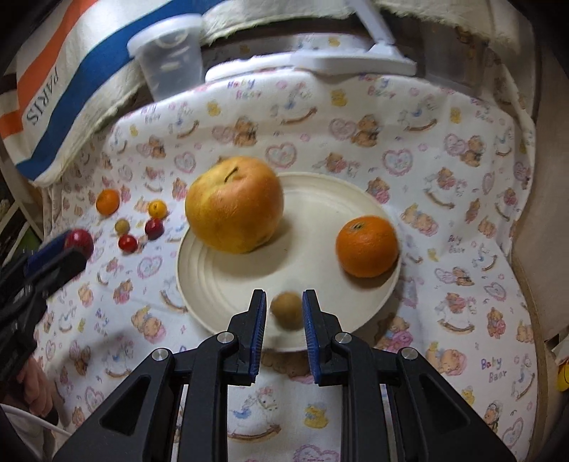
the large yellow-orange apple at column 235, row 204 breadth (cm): 8.0
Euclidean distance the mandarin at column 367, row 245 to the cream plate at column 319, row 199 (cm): 10.1
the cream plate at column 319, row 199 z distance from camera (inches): 9.1
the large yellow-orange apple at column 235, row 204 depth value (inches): 5.7
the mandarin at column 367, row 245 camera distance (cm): 14.4
